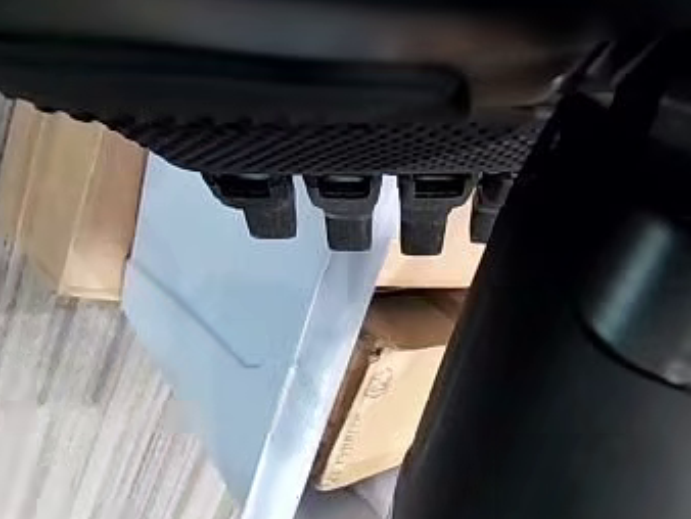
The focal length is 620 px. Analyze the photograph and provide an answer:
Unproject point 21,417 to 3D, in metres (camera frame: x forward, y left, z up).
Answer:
(0.777, 0.391, -0.194)

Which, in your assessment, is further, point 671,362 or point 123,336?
point 123,336

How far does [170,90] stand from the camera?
0.06 metres

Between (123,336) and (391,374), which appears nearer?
(391,374)

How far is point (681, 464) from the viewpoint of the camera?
0.05 metres

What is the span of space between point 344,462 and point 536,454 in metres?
0.43

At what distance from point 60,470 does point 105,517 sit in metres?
0.14

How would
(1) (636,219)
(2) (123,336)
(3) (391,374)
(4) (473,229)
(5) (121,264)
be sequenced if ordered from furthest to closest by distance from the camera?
(2) (123,336) > (5) (121,264) > (3) (391,374) > (4) (473,229) > (1) (636,219)

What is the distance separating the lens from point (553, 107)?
0.06 m

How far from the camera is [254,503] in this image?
378mm

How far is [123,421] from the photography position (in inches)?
34.39

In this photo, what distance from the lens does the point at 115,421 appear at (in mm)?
863

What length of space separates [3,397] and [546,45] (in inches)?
32.82

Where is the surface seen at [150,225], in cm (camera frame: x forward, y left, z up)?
(53.1, 16.1, 2.7)

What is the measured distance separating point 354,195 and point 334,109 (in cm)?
9.7

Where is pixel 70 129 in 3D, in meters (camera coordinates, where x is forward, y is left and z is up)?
(0.581, 0.243, 0.114)

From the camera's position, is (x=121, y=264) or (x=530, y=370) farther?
(x=121, y=264)

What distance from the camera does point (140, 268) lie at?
0.54 metres

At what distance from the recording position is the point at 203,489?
103.8 centimetres

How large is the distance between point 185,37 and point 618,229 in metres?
0.04

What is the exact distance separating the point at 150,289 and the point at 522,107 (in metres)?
0.50

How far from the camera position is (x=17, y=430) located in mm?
783

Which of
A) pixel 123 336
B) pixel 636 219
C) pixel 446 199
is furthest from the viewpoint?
pixel 123 336
